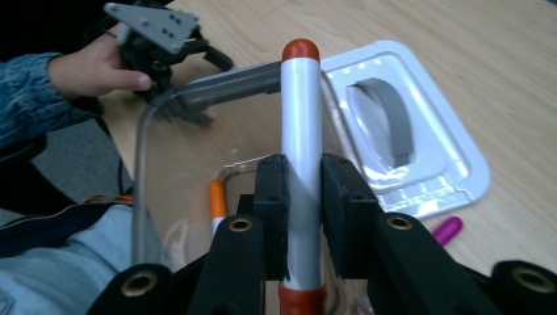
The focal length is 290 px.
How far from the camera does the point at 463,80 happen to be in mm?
360

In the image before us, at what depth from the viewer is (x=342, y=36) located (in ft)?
1.38

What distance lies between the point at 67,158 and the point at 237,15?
111.0cm

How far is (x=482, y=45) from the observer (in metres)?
0.38

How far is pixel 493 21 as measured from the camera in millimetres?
393

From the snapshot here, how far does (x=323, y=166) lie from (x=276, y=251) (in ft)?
0.11

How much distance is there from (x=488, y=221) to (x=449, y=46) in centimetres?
23.7

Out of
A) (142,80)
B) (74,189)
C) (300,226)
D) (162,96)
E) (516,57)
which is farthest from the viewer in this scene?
(74,189)

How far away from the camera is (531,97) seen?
1.107ft

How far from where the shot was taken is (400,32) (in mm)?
407

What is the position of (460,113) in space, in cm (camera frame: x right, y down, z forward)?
(21.9, -5.3, 34.1)

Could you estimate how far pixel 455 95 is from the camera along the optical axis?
0.35 meters

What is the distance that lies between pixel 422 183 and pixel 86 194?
47.58 inches

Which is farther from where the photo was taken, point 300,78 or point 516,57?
point 516,57

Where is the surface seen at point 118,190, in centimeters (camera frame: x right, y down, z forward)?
(-61.2, 12.9, 109.3)

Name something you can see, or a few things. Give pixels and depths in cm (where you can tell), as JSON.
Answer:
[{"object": "pink marker", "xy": [448, 230], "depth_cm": 27.5}, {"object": "white lid", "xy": [422, 125], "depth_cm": 33.2}, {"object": "red cap", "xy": [300, 50], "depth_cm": 10.6}, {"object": "clear plastic container", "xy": [141, 172]}]

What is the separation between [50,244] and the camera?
388mm

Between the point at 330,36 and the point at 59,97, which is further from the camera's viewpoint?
the point at 330,36
